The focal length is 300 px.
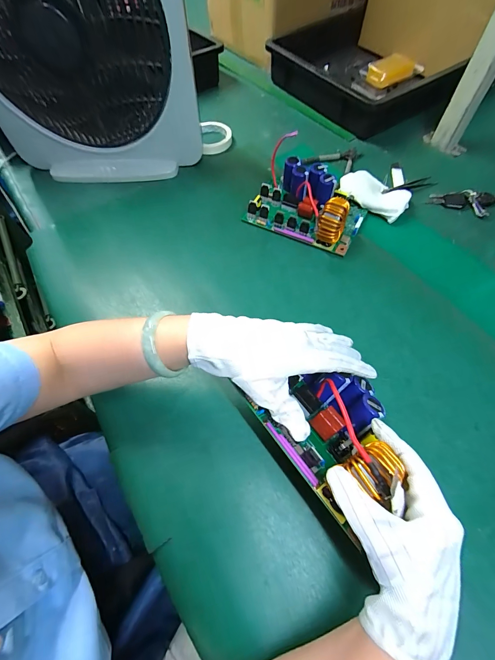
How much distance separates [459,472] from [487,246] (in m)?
0.403

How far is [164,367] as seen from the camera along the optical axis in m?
0.292

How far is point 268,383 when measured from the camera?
0.875 ft

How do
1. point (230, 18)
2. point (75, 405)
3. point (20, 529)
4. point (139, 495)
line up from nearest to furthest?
point (20, 529), point (139, 495), point (75, 405), point (230, 18)

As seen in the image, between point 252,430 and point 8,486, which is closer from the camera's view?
point 8,486

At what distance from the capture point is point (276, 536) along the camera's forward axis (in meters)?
0.305

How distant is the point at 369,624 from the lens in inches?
8.50

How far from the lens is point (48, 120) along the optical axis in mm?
566

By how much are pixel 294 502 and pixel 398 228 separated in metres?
0.495

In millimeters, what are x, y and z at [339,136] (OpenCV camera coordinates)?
(203, -424, 710)

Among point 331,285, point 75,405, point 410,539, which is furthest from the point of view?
point 75,405

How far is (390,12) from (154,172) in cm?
77.5

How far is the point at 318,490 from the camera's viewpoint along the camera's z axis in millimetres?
263

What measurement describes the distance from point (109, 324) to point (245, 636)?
0.338 metres

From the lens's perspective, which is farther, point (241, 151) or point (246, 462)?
point (241, 151)

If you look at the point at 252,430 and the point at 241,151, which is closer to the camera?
the point at 252,430

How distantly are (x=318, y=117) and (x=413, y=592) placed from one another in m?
0.850

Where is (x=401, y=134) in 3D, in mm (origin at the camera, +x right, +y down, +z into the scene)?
(342, -428, 712)

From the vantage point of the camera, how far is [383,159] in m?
0.658

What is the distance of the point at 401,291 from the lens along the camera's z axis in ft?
1.536

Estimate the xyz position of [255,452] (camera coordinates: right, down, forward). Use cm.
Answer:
(1.0, 15.2, 35.0)

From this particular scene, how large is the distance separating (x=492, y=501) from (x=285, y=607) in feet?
0.828

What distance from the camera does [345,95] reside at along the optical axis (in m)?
0.677
